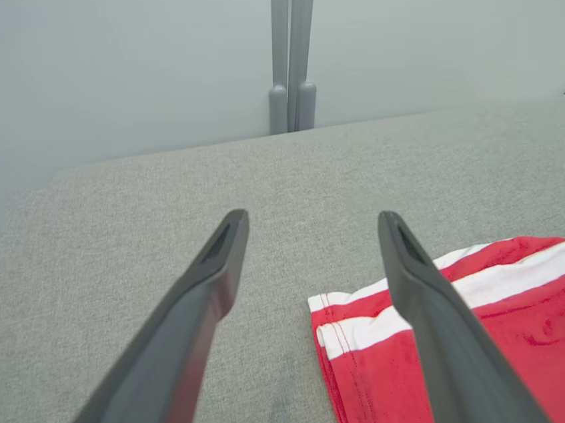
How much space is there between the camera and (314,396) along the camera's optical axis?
0.243m

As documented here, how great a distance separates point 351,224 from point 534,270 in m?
0.167

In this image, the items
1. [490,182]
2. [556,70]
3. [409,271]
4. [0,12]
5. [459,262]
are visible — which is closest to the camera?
[409,271]

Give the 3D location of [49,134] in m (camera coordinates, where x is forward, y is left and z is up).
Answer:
(0.629, 0.442, 0.146)

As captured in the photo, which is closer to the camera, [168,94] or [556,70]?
[168,94]

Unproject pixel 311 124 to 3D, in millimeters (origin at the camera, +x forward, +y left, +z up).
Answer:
(777, -69, 212)

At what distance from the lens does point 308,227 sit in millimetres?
325

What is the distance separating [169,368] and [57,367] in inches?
10.29

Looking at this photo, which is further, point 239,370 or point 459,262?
point 459,262

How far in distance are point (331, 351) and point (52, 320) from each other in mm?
230

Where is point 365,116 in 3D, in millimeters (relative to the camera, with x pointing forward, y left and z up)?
(821, -215, 245)

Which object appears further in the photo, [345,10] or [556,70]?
[556,70]

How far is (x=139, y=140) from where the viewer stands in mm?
698

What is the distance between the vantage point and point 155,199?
34.9 cm

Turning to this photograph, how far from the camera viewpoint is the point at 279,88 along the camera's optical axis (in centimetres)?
68.9

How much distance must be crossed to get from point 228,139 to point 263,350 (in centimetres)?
58.1

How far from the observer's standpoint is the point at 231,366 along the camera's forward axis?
25.5 cm

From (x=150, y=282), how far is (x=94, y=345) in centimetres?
6.2

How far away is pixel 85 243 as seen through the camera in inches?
12.56

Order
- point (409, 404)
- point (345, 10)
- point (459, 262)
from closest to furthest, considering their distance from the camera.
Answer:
point (409, 404), point (459, 262), point (345, 10)

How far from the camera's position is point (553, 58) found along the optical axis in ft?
2.745

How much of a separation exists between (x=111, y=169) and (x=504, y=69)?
38.14 inches

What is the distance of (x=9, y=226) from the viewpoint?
0.337 m
